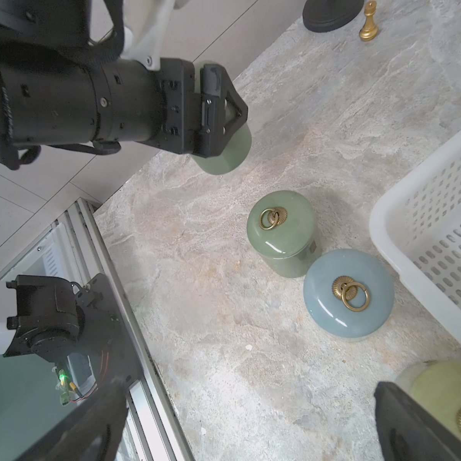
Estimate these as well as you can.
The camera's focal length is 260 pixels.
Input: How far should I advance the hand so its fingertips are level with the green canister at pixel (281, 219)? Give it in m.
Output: 0.204 m ahead.
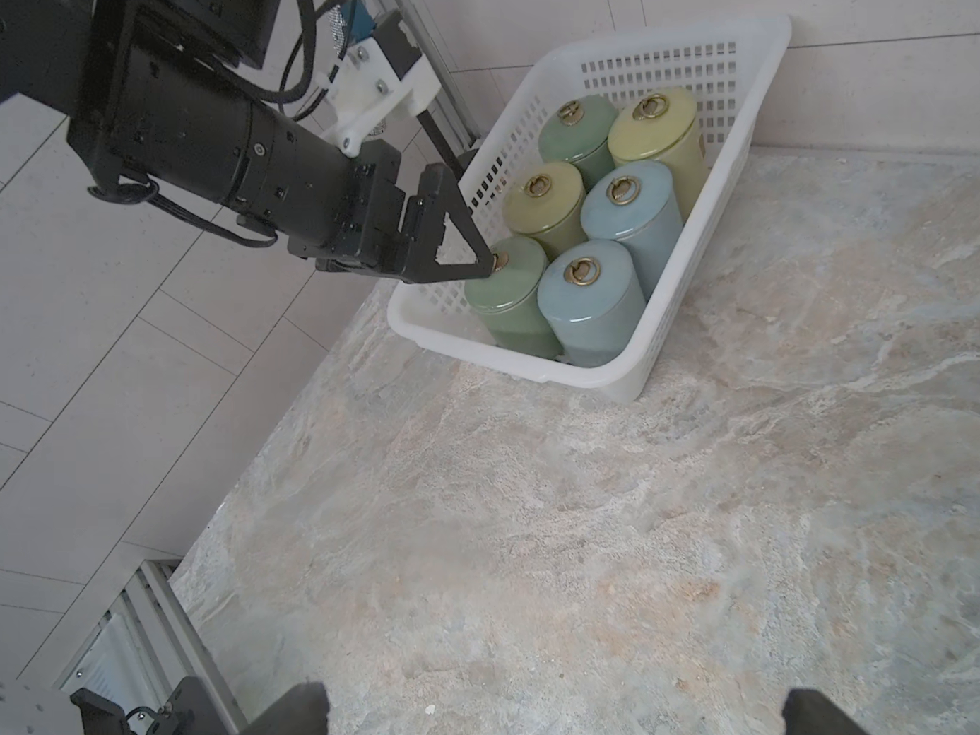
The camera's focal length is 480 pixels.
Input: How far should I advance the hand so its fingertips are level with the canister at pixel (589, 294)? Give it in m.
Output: 0.321 m ahead.
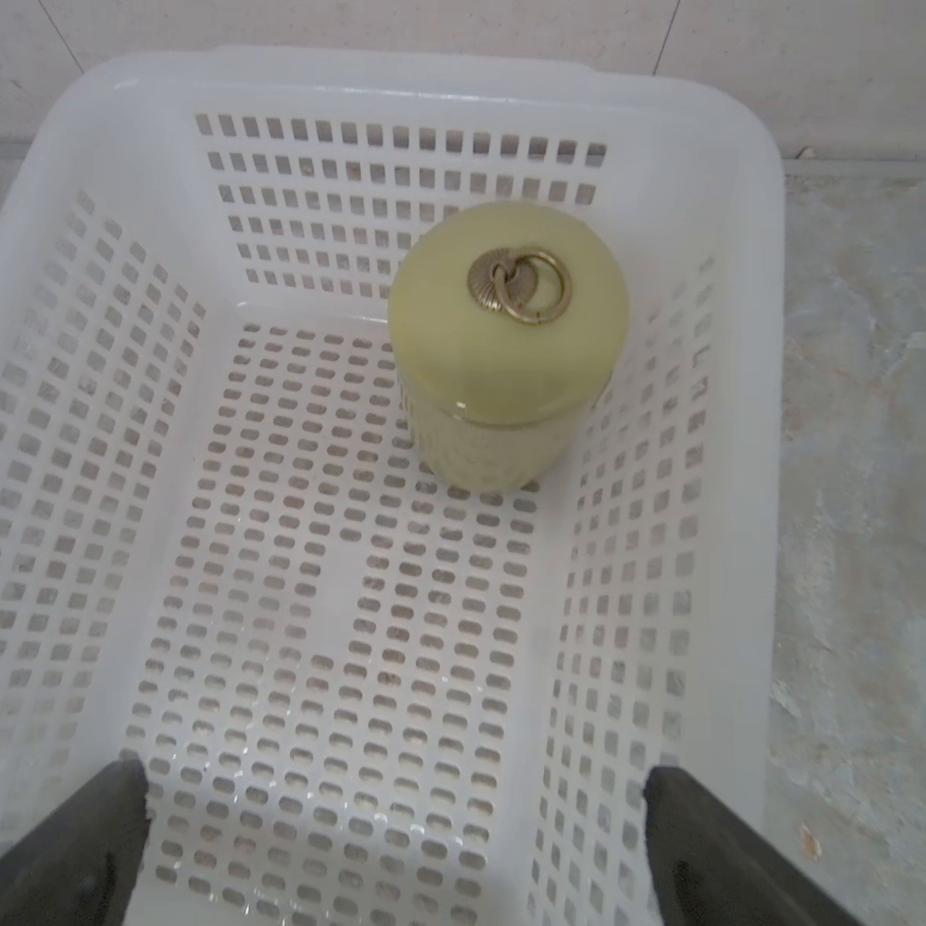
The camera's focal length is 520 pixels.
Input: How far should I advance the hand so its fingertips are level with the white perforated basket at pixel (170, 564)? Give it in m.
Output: 0.161 m ahead.
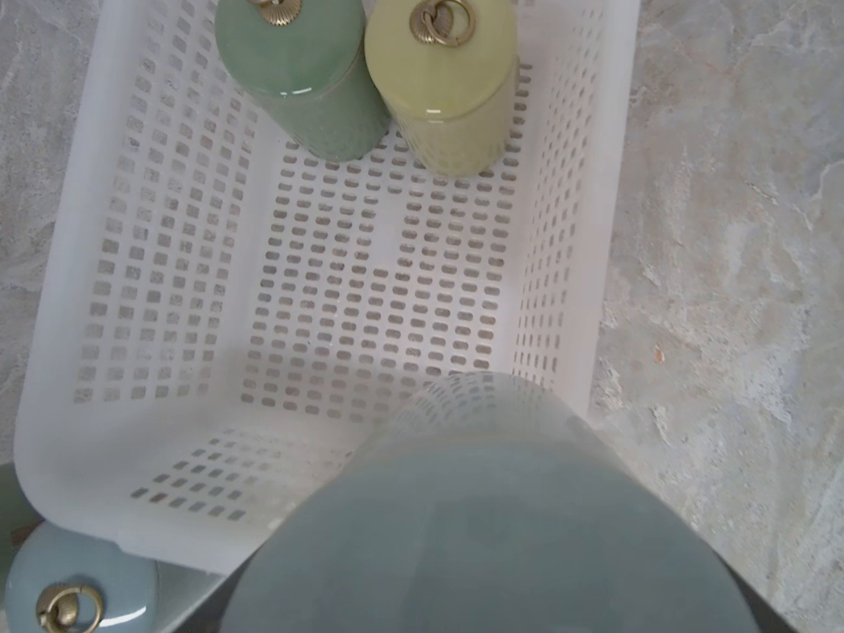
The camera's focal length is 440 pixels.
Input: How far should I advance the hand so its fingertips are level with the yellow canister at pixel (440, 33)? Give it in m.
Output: 0.188 m ahead.
